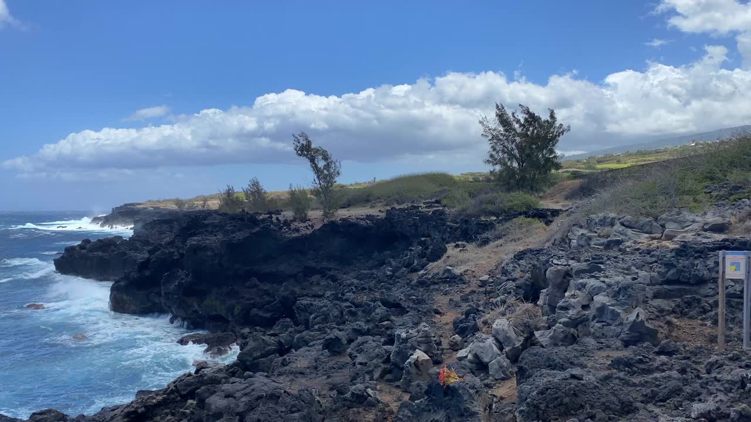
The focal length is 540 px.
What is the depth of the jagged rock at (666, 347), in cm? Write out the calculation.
Edge pixels: (655, 348), (680, 350)
True size: about 29.0 cm
Apparent size = sqrt((680 - 655)^2 + (350 - 348)^2) = 25 px
Depth = focal length * true size / apparent size = 540 * 29.0 / 25 = 626.4 cm
